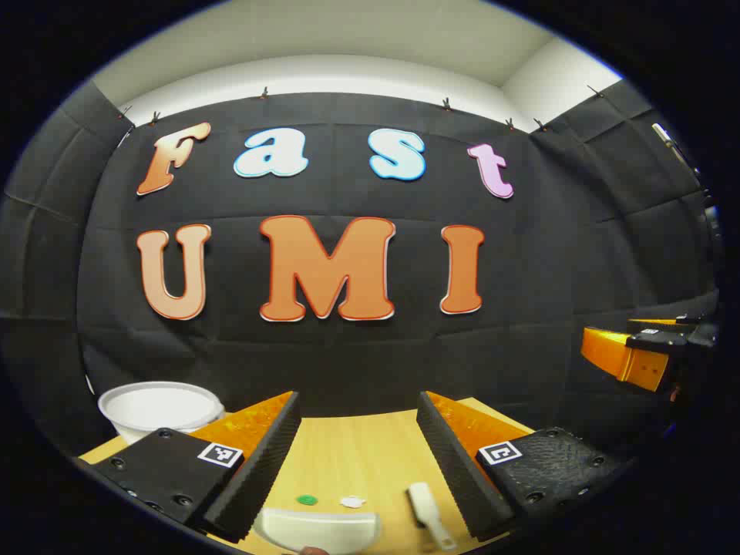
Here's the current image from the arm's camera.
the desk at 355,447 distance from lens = 19 inches
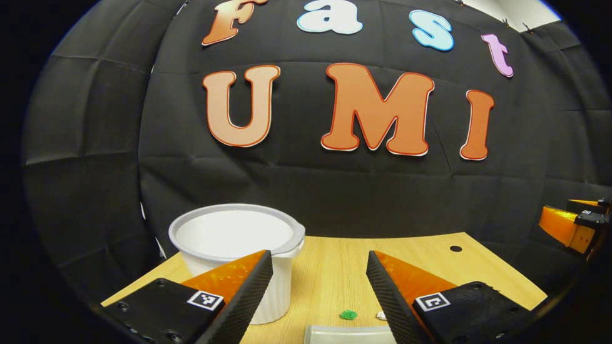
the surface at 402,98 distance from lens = 20 inches
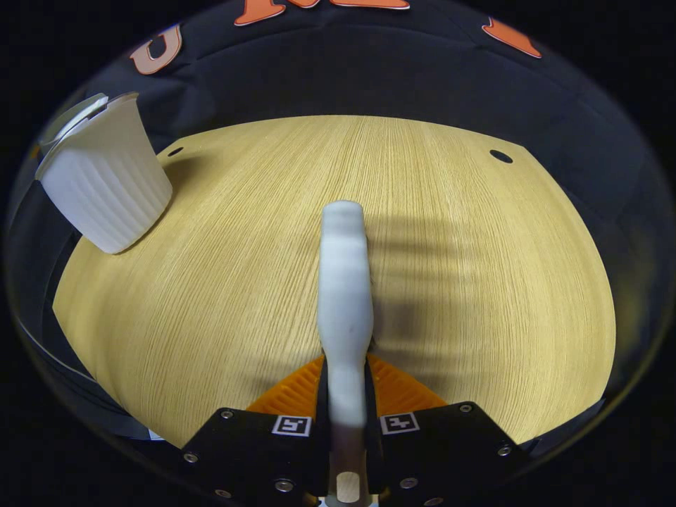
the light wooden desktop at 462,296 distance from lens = 6 inches
